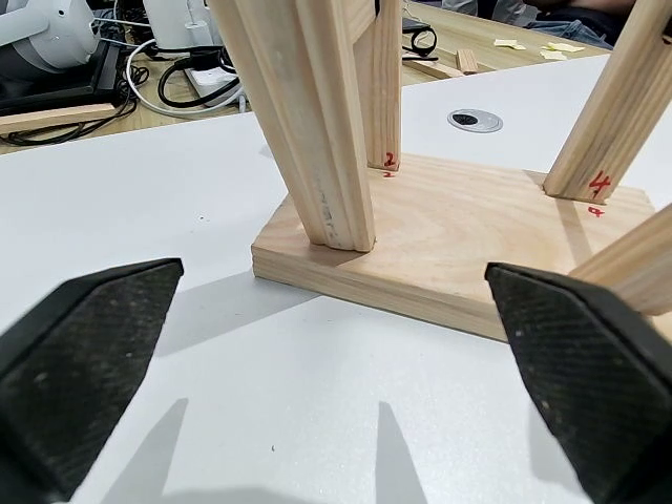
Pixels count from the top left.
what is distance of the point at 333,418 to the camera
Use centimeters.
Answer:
14.6 cm.
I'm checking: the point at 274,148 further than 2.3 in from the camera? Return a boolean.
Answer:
True
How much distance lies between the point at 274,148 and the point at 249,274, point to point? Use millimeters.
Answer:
94 mm.
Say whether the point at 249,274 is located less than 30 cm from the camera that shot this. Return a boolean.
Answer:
True
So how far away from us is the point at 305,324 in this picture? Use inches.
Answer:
7.1 in.
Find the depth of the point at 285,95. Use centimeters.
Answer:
11.4 cm.
